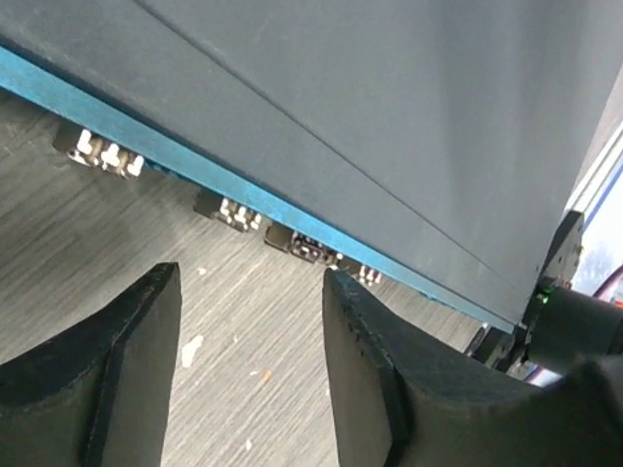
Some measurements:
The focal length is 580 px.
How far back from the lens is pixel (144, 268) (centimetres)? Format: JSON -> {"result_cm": 15.6}
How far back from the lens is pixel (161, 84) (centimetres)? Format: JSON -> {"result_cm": 9.1}
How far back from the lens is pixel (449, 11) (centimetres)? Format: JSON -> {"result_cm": 15.6}
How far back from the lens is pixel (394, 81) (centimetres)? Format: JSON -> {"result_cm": 14.6}
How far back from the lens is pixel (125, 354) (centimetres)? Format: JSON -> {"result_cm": 8.5}
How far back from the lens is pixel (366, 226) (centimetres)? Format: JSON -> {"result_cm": 15.7}
